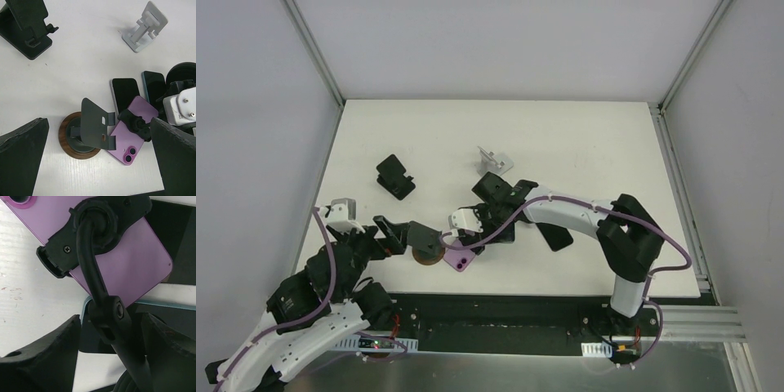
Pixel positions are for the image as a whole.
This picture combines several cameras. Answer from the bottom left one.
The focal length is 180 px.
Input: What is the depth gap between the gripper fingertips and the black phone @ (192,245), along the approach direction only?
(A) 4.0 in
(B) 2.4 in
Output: B
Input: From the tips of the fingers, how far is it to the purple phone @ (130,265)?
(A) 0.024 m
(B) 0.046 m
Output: B
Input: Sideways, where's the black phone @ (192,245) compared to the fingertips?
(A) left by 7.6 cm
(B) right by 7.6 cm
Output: B
